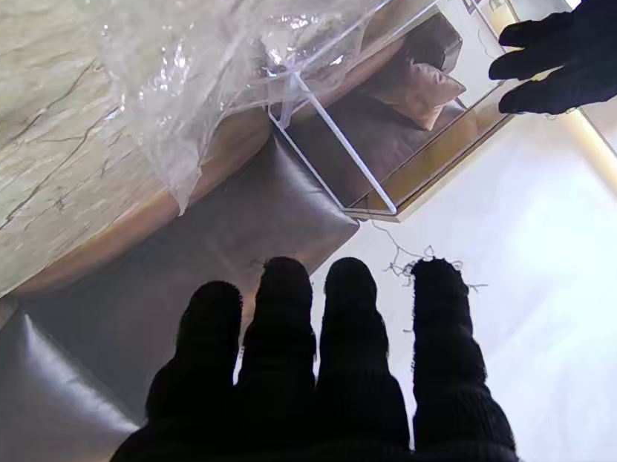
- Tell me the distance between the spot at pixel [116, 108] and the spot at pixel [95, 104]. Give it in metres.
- 0.024 m
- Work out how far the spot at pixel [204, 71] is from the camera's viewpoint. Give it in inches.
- 9.6 in
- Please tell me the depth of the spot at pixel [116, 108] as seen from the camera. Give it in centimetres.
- 25.8 cm
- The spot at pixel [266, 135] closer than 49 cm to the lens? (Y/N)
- N
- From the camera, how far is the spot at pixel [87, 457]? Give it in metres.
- 0.429 m
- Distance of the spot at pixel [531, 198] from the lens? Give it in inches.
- 34.1 in
